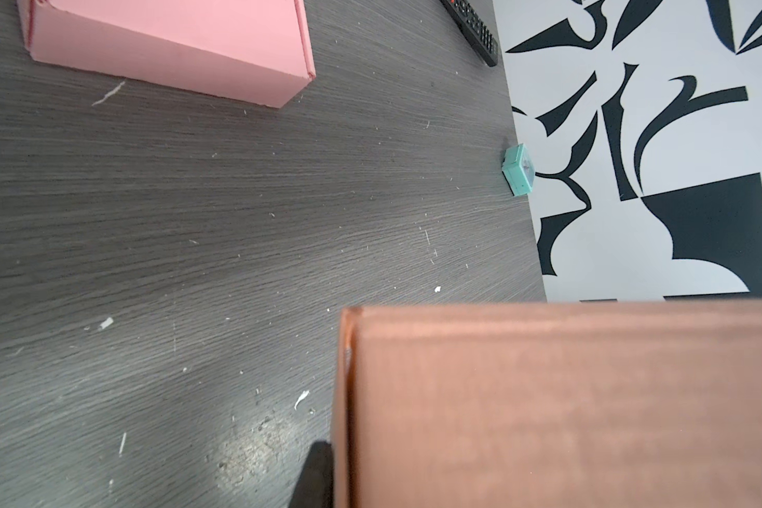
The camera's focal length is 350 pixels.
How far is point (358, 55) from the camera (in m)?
0.351
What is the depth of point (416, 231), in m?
0.386
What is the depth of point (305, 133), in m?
0.288
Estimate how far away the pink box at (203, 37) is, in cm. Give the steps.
Physical size ≈ 15.6 cm
Opposite edges: (24, 37), (308, 37)
Size in pixels = 308 − 24 = 284 px
Distance = focal length × physical size ÷ size in pixels = 350 × 15.6 ÷ 284 = 19.2 cm
